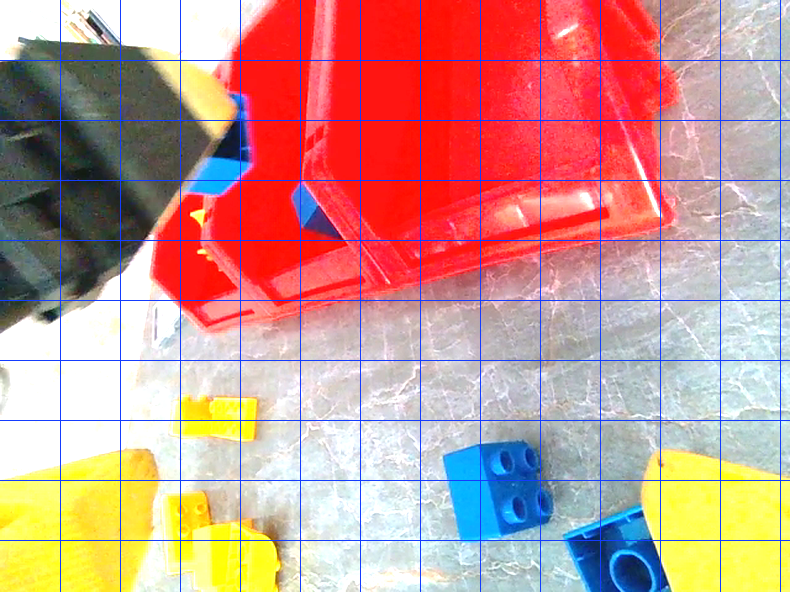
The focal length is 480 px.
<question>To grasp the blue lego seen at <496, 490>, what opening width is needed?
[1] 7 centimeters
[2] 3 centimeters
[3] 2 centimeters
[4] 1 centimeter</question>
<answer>2</answer>
